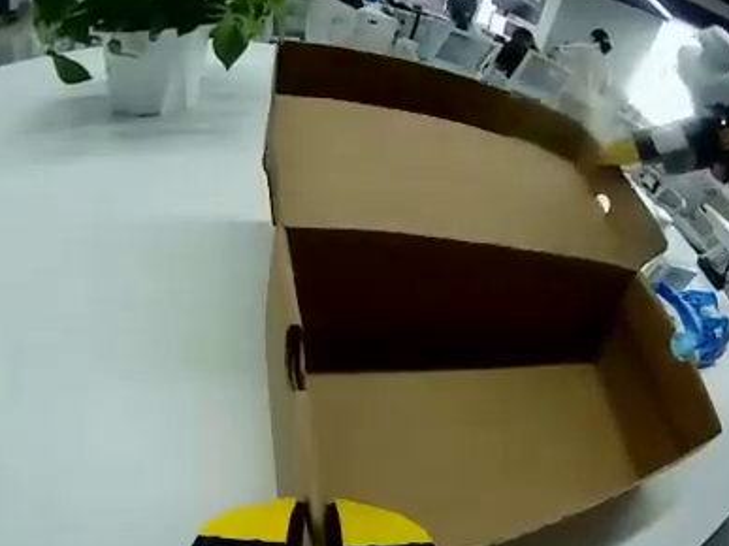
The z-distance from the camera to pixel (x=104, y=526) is 5 inches.
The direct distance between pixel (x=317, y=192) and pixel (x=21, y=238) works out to 11 inches.
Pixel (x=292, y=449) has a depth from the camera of 5 inches.
